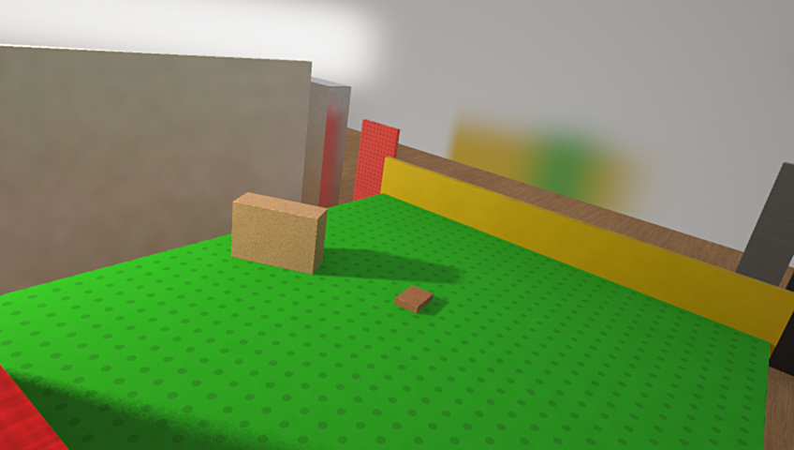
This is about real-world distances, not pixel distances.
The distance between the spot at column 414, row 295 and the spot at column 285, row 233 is 0.269 m.
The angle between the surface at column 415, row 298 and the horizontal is 0°.
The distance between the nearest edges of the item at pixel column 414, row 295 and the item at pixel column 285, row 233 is 0.174 m.
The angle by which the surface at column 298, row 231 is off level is 90°.
